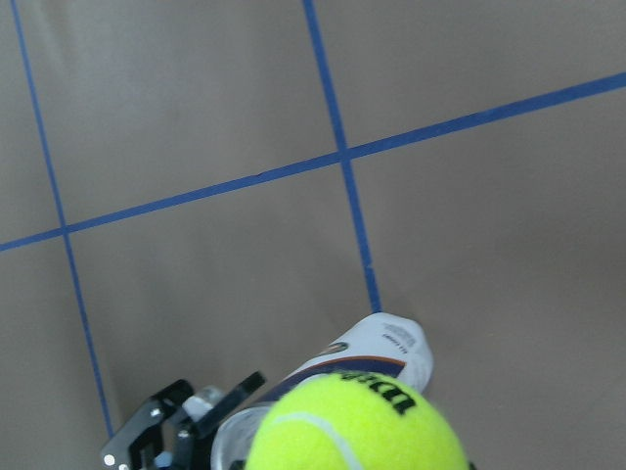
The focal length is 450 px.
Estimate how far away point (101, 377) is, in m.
0.589
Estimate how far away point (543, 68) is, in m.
0.334
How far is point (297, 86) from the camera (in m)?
0.420
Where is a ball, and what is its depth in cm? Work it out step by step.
Location: (342, 420)
Endpoints: (263, 420), (445, 420)
Size in the image = 445 − 263 = 182 px
Real size ≈ 5.3 cm
Depth = focal length × real size / size in the image = 450 × 5.3 / 182 = 13.1 cm
